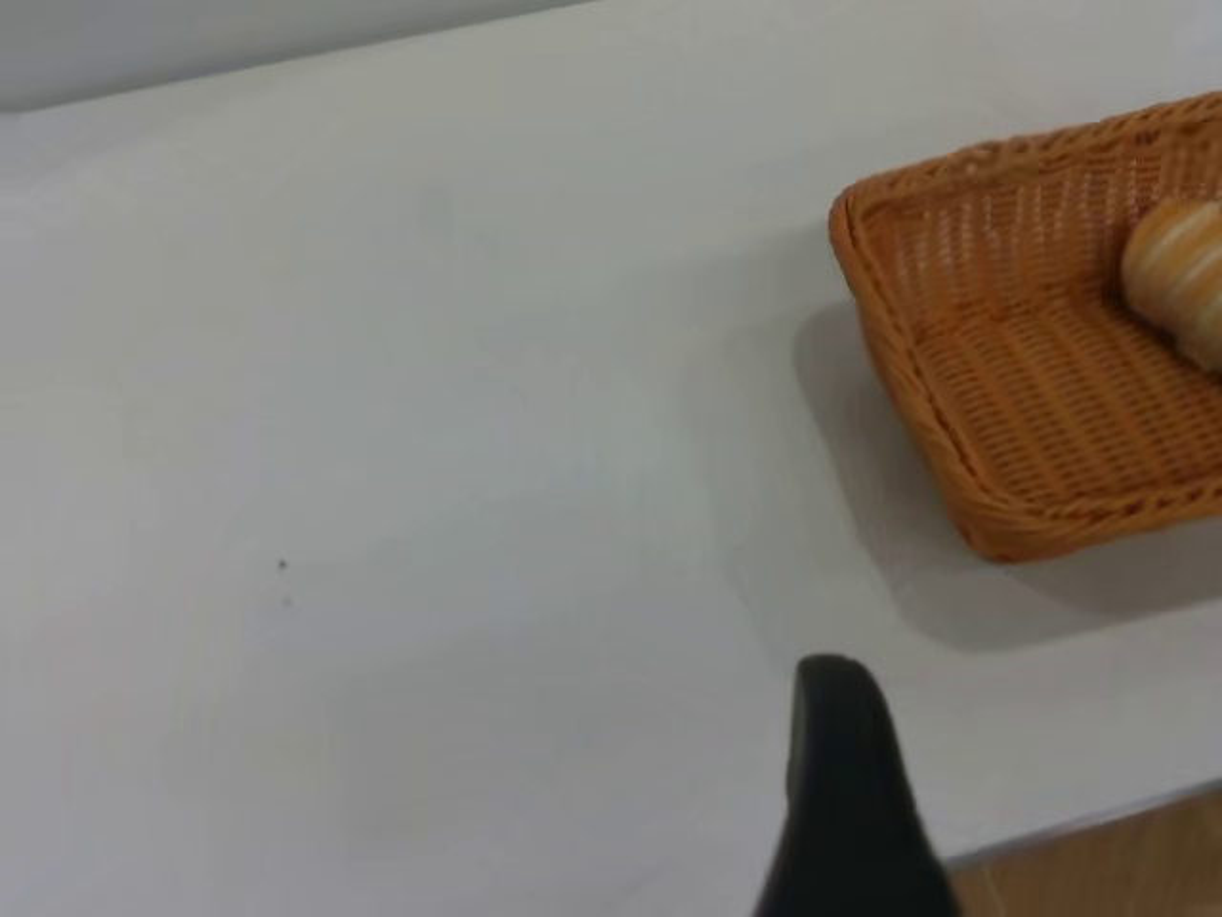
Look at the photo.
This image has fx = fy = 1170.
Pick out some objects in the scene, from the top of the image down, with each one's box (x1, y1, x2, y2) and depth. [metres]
1. brown wicker basket: [831, 94, 1222, 560], 0.548 m
2. bread roll: [1121, 201, 1222, 371], 0.549 m

